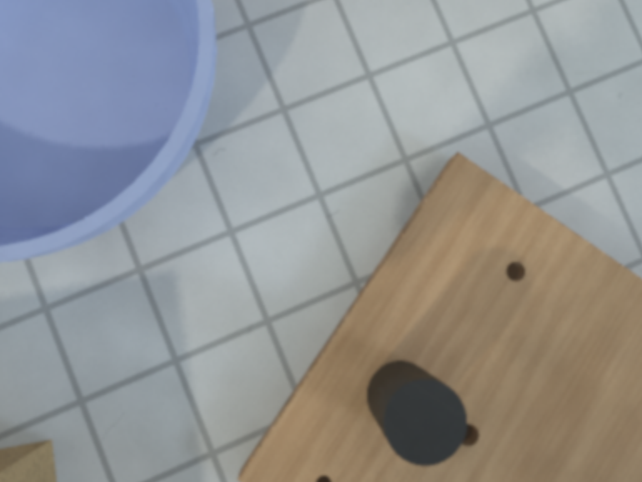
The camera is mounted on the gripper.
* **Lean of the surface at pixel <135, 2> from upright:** 90°
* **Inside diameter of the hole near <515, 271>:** 7 millimeters
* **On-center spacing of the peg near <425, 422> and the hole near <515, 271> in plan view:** 56 millimeters
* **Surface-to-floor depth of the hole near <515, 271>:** 9 millimeters
